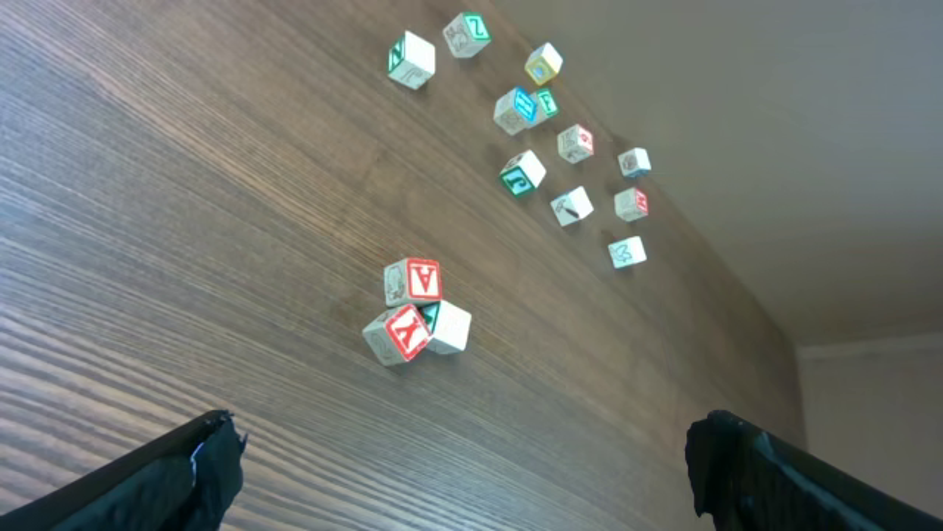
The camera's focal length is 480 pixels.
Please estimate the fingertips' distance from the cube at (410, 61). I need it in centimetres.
36.2
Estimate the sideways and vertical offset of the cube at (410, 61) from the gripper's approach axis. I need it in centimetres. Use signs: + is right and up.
-5.1, 5.1
